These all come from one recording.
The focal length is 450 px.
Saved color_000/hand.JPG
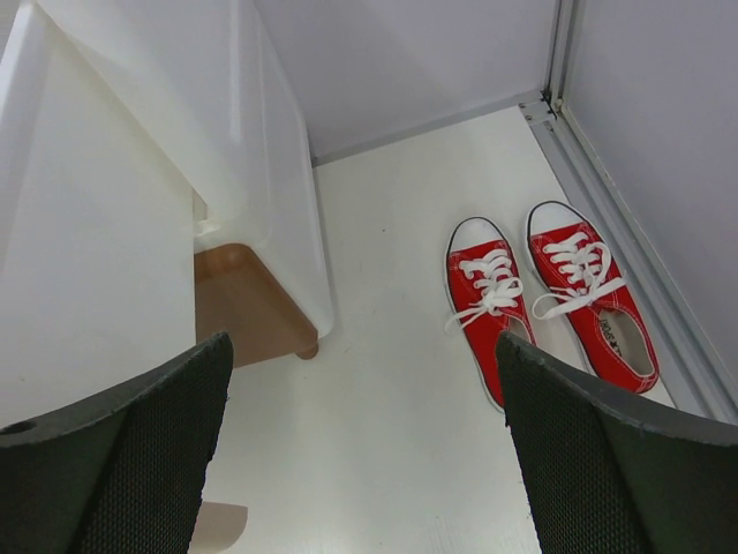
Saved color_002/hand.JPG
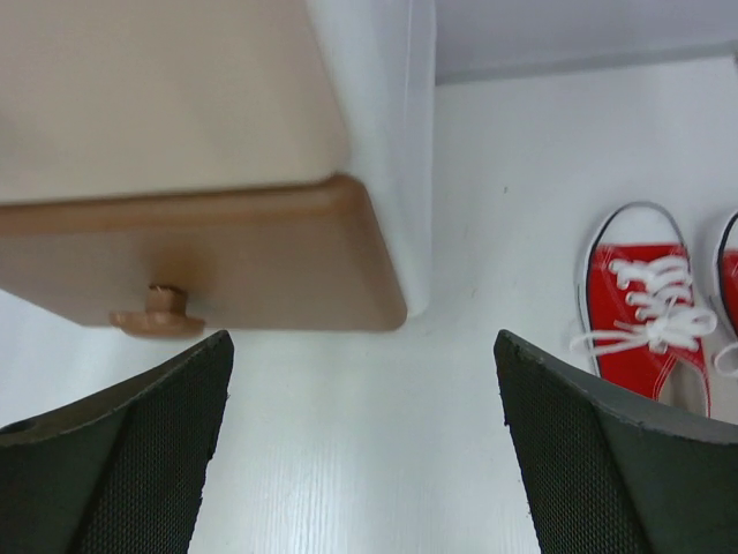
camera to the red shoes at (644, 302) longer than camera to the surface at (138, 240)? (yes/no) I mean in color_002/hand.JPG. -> Yes
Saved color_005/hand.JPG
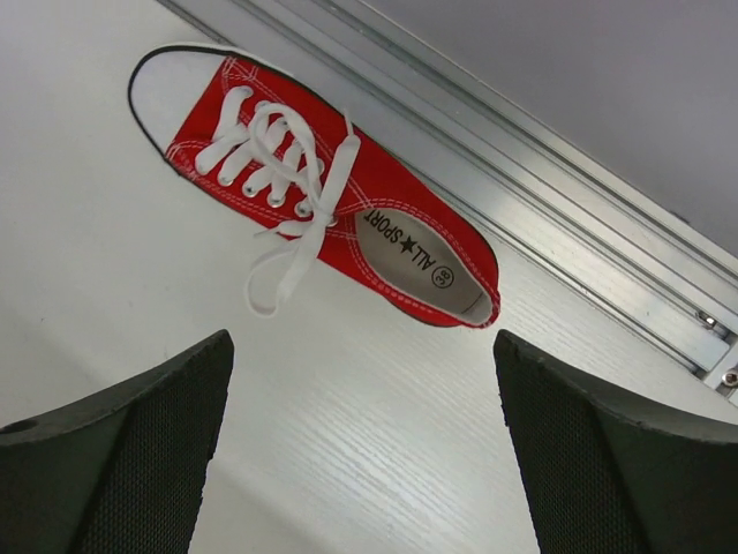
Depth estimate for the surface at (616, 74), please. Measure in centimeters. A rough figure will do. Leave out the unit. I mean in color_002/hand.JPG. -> 53
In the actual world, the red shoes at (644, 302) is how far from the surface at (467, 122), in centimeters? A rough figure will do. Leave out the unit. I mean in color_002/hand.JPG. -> 29
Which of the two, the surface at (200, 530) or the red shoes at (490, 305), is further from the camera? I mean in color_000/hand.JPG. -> red shoes at (490, 305)
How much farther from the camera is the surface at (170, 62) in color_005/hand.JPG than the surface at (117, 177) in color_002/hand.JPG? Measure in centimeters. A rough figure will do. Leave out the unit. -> 6
